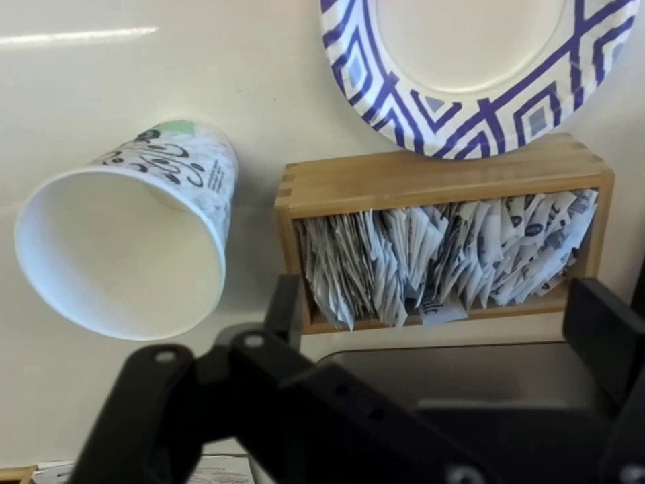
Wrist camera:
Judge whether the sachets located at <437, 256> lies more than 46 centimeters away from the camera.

No.

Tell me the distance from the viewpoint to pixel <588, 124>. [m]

Around 0.295 meters.

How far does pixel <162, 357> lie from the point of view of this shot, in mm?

Estimated at 107 millimeters.

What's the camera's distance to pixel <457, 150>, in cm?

Maybe 26.8 centimeters.

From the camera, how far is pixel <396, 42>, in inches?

Somewhere near 10.7 inches.

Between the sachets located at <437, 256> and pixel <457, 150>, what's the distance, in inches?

approx 2.3 inches

